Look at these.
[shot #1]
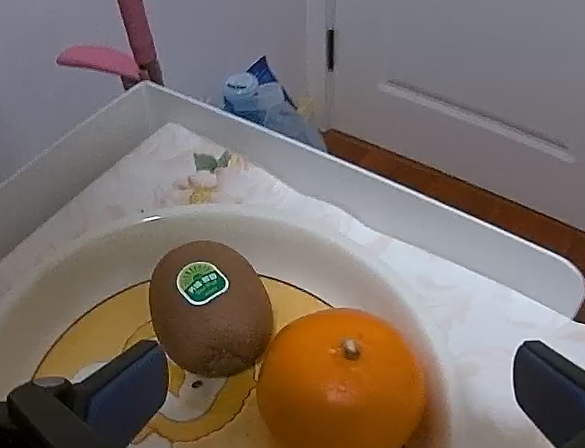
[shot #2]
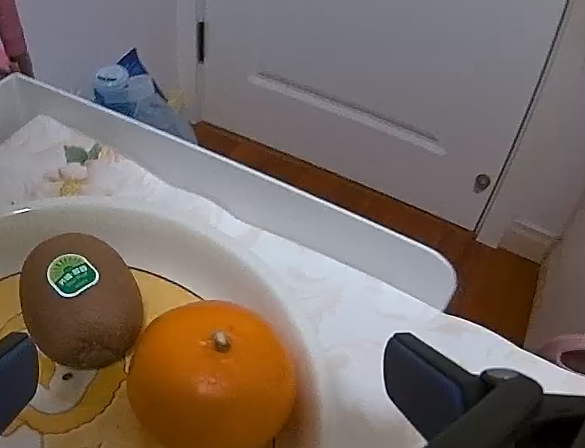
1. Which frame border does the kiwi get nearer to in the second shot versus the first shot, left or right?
left
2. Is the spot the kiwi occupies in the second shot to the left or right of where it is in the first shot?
left
